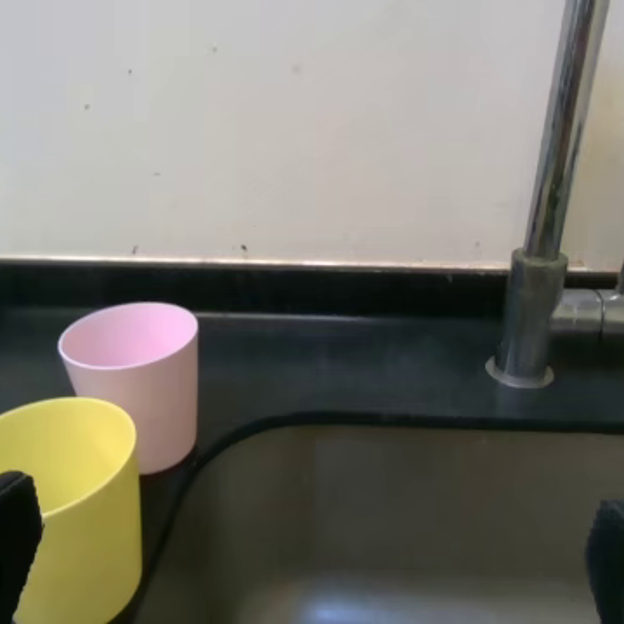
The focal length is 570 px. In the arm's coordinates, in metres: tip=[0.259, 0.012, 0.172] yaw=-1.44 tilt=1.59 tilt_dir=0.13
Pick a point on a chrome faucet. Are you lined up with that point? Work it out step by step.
Chrome faucet: pixel (550, 191)
Going straight down, the gripper lands: below the picture
Error right in the picture ≈ 0.158 m
Error up in the picture ≈ 0.324 m
Picture right, in the arm's axes = (cos(yaw), sin(yaw)) = (cos(-1.44), sin(-1.44)) = (0.130, -0.991)
Picture up, in the arm's axes = (-sin(yaw), cos(yaw)) = (0.991, 0.130)
Move = error right · picture right + error up · picture up = 0.158 · (0.130, -0.991) + 0.324 · (0.991, 0.130) = (0.342, -0.114) m
New position = tip + move = (0.259, 0.012) + (0.342, -0.114) = (0.601, -0.102) m
Distance to move = √(0.342² + (-0.114)²) = 0.360 m
Lined up (within 0.02 m)? 0.360 ≥ 0.02, so no
